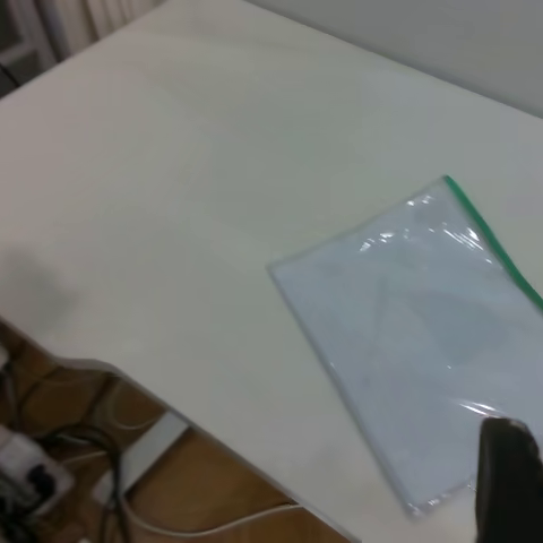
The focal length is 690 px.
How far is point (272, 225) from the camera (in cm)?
73.3
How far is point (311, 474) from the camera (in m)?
0.56
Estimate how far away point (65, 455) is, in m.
1.39
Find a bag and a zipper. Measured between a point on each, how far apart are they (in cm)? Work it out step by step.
Bag: pixel (440, 339), depth ≈ 63.5 cm
Zipper: pixel (528, 290), depth ≈ 66.5 cm
Difference in the image plane ≈ 10.0 cm
Depth difference = 66.5 − 63.5 = 3.0 cm
Straight-line distance = √(difference in the image plane² + depth difference²) = √(10.0² + 3.0²) = 10.4 cm
